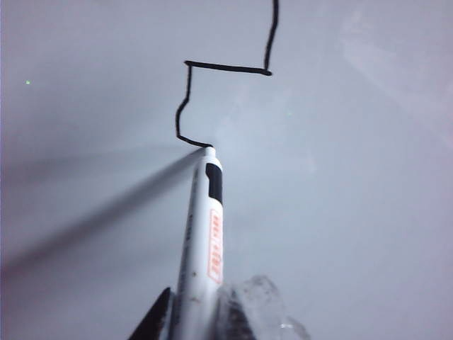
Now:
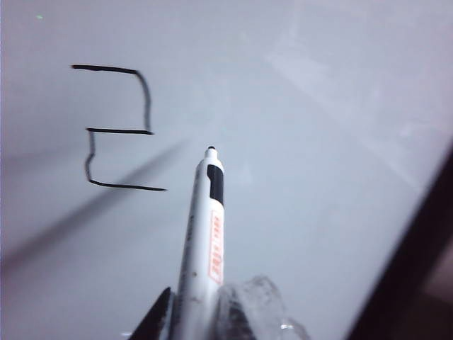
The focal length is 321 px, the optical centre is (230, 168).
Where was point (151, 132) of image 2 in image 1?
[269, 72]
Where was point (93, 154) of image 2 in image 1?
[187, 100]
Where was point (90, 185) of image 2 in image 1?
[179, 142]
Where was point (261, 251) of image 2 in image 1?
[379, 248]
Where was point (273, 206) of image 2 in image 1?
[413, 189]
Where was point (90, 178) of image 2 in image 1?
[180, 134]
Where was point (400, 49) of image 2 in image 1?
out of view
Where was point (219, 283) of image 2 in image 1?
on the gripper
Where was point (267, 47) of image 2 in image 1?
out of view
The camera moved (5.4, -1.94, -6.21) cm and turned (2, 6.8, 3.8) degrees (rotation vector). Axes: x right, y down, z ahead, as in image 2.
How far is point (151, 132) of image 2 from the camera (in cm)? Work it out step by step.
Same point in image 1: (269, 72)
Lens distortion: small
With the camera's turn undone = (269, 72) rotated by (-2, -6.8, -3.8) degrees = (225, 84)
Parallax in x = 225 - 151 = 74 px
Pixels from centre = 225 - 230 = -5 px
Depth = (focal length * move right - pixels from centre * move ahead) / parallax = (321 * 5.4 - (-5) * (-6.21)) / 74 = (1733.4 - 31.05) / 74 = 1702.35 / 74 = 23.0 cm
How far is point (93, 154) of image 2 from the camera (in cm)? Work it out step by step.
Same point in image 1: (187, 100)
Lens distortion: small
With the camera's turn undone = (187, 100) rotated by (-2, -6.8, -3.8) degrees = (144, 114)
Parallax in x = 144 - 93 = 51 px
Pixels from centre = 144 - 230 = -86 px
Depth = (focal length * move right - pixels from centre * move ahead) / parallax = (321 * 5.4 - (-86) * (-6.21)) / 51 = (1733.4 - 534.06) / 51 = 1199.34 / 51 = 23.5 cm
